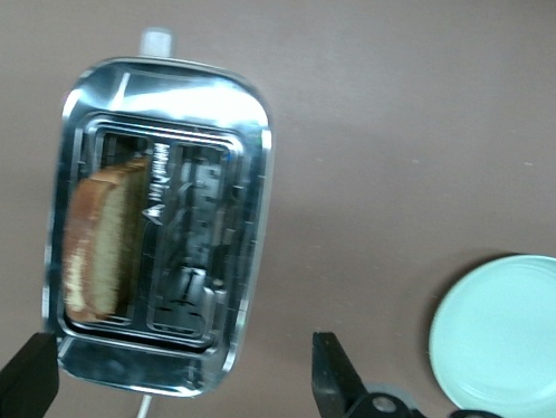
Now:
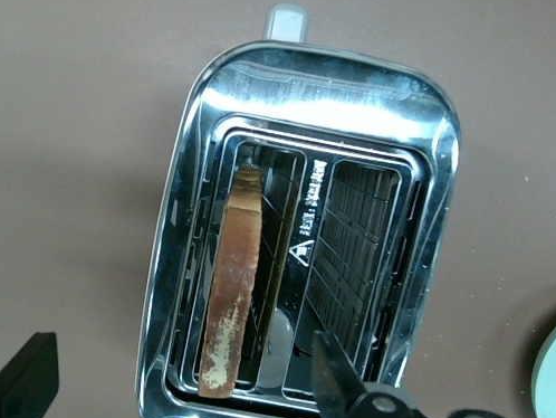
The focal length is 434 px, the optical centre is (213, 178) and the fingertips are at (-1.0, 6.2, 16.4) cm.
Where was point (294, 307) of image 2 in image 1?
[150, 257]
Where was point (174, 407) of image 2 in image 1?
[69, 336]
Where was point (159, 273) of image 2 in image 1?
[51, 233]
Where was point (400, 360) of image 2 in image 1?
[238, 299]
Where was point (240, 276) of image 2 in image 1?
[83, 225]
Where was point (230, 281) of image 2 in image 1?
[76, 229]
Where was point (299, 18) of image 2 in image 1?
[166, 37]
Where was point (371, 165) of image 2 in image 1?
[202, 146]
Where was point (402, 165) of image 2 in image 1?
[224, 144]
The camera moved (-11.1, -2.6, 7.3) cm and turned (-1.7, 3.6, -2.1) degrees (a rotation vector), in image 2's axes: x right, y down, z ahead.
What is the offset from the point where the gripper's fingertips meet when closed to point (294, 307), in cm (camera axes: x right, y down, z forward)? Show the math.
Match in image 1: (150, 257)
Lens distortion: small
With the camera's turn undone = (150, 257) rotated by (1.7, -3.6, 2.1) degrees = (120, 242)
Disparity in x = 120 - 294 = -174 px
Pixels from centre = 120 - 213 = -93 px
Depth = (focal length * move right - pixels from centre * move ahead) / disparity = (434 * (-11.1) - (-93) * 7.3) / (-174) = (-4817.4 - (-678.9)) / (-174) = -4138.5 / (-174) = 23.8 cm
Right of the camera = (x - centre x) * depth / focal length = (294 - 213) * 23.8 / 434 = 4.4 cm
Down from the camera = (y - centre y) * depth / focal length = (307 - 178) * 23.8 / 434 = 7.1 cm
Offset = (right, down, depth) - fingertips = (4.4, 7.1, 23.8) - (-1.0, 6.2, 16.4) = (5.4, 0.9, 7.4) cm
If I closed now, would that point be between the fingertips? no
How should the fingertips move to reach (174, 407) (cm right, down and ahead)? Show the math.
Match in image 1: (69, 336)
Lens distortion: small
With the camera's turn undone = (69, 336) rotated by (1.7, -3.6, 2.1) degrees = (34, 319)
Disparity in x = 34 - 174 = -140 px
Pixels from centre = 34 - 213 = -179 px
Depth = (focal length * move right - pixels from centre * move ahead) / disparity = (434 * (-11.1) - (-179) * 7.3) / (-140) = (-4817.4 - (-1306.7)) / (-140) = -3510.7 / (-140) = 25.1 cm
Right of the camera ~ -2.3 cm
Down from the camera ~ 13.4 cm
Offset = (right, down, depth) - fingertips = (-2.3, 13.4, 25.1) - (-1.0, 6.2, 16.4) = (-1.3, 7.2, 8.7) cm
If I closed now, would that point be between the fingertips? no
